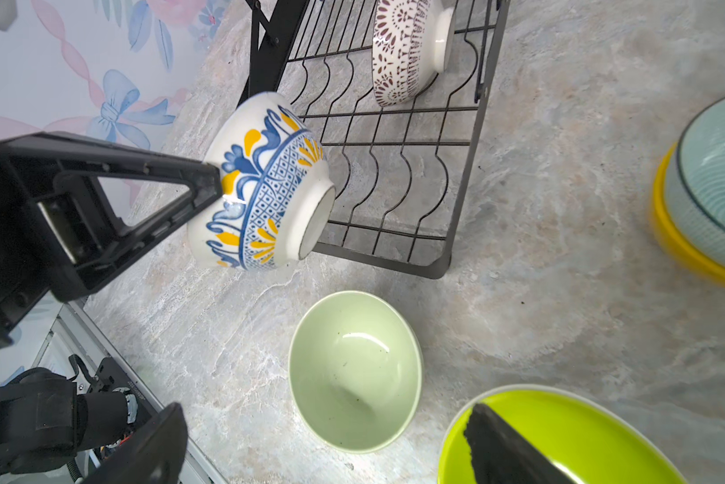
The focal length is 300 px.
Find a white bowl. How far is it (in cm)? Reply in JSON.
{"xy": [412, 27], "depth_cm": 26.8}
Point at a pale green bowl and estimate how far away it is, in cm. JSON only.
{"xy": [356, 356], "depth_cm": 30.0}
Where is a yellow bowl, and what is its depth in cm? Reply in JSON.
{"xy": [672, 240], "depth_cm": 18.4}
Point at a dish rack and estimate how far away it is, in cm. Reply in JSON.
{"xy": [400, 151], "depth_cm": 33.9}
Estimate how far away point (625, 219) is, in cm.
23.7
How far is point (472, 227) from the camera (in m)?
0.287
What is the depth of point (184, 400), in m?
0.393
